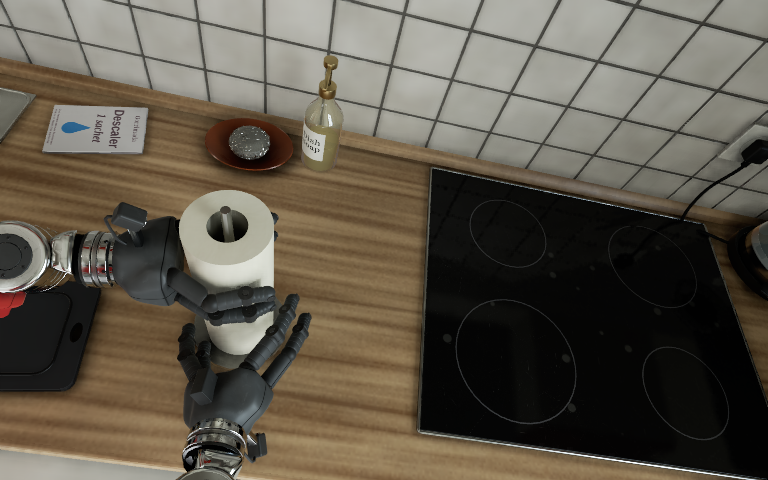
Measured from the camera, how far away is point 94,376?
0.614 m

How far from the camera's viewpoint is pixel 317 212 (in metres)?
0.821

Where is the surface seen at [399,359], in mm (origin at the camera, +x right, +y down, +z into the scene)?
(23, 179, 707)

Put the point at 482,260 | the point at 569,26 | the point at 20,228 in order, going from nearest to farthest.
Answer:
1. the point at 20,228
2. the point at 569,26
3. the point at 482,260

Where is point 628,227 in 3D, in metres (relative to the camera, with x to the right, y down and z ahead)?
(0.488, -0.025, 0.943)

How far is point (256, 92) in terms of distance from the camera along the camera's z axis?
2.796 feet

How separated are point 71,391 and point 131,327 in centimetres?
10.1

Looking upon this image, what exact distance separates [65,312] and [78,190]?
8.53 inches

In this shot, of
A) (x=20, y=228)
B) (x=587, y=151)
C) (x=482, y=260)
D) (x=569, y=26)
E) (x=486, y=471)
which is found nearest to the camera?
(x=20, y=228)

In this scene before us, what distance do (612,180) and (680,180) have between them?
12.8 cm

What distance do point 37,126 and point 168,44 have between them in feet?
0.872

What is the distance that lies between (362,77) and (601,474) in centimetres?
71.5

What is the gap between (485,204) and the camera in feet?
2.955

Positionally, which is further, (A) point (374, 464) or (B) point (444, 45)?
(B) point (444, 45)

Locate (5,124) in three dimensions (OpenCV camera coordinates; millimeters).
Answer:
(-631, -193, 788)

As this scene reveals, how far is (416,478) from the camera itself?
24.57 inches

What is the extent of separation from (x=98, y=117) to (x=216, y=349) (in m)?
0.488

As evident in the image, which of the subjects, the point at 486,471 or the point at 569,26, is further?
the point at 569,26

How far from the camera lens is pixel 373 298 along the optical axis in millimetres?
753

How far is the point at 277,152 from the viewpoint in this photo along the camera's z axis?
2.848 feet

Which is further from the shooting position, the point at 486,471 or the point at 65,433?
the point at 486,471

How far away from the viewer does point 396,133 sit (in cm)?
90.3

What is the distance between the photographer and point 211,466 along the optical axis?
43.9 cm
